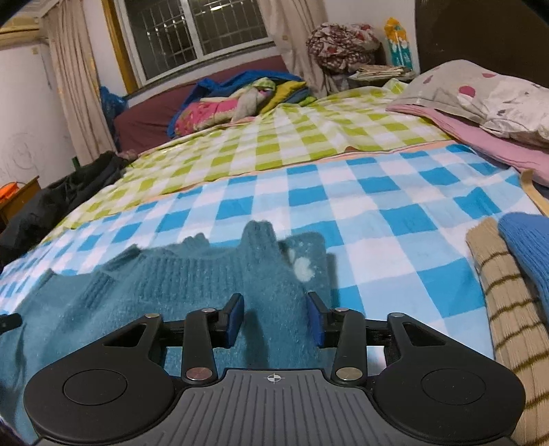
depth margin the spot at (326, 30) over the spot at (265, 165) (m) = 0.77
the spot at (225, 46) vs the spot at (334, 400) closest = spot at (334, 400)
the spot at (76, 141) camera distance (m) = 1.65
